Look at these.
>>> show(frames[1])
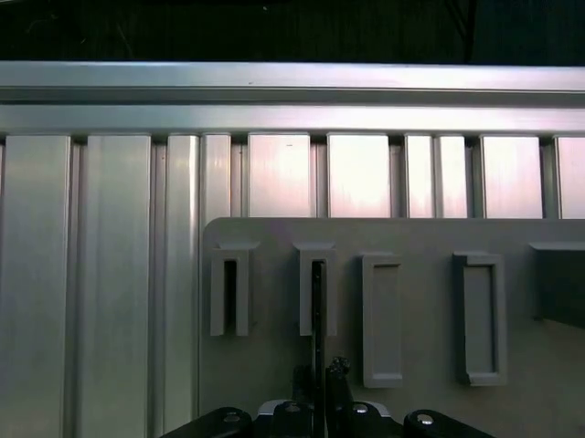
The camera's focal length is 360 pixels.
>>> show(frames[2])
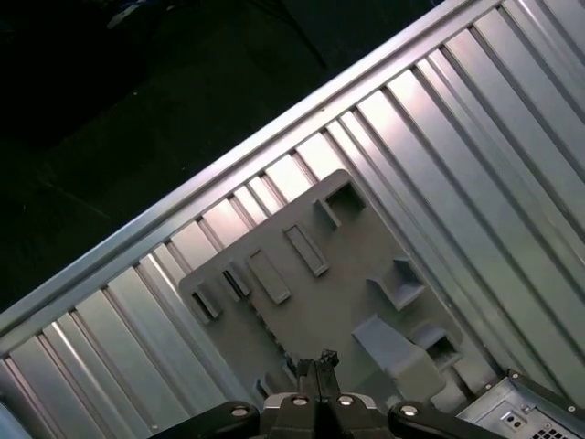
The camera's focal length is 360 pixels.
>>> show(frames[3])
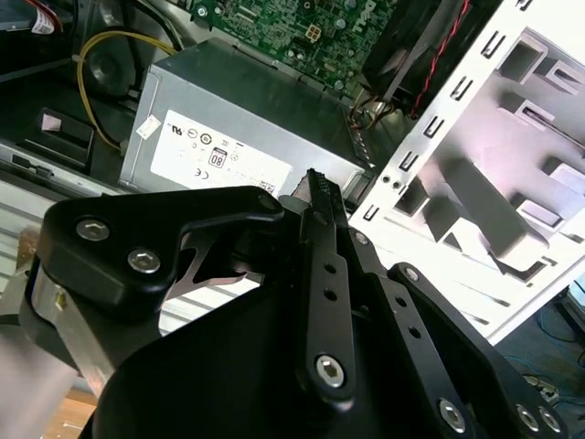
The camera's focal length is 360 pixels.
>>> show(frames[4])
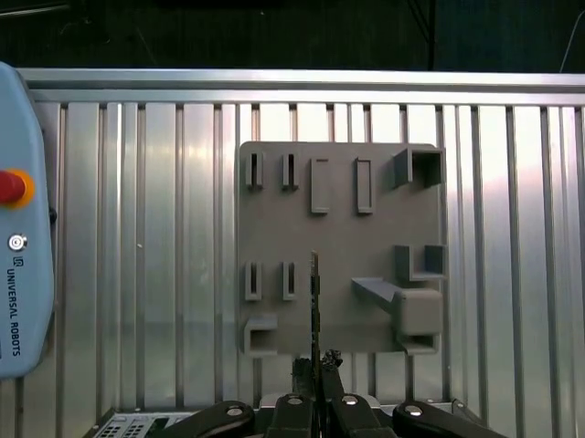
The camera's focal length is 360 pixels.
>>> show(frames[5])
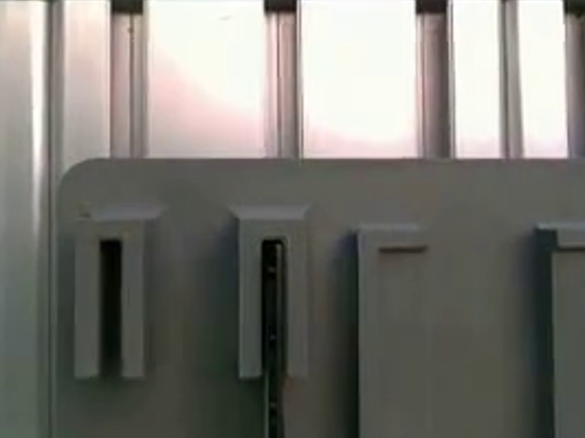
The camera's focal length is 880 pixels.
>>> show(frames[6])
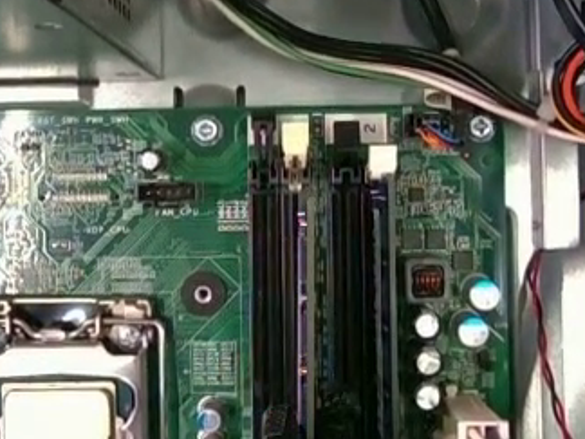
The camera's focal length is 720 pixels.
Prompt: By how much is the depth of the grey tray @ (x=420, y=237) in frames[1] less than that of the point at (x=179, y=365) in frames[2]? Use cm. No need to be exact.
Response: 19 cm

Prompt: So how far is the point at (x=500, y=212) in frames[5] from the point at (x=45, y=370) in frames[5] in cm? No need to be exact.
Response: 12 cm

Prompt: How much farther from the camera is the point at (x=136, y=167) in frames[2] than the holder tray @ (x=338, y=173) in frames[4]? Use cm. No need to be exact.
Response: 80 cm

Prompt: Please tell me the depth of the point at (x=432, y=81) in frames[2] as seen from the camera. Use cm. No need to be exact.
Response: 39 cm

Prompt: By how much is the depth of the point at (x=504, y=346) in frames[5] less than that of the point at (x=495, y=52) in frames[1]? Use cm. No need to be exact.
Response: 83 cm

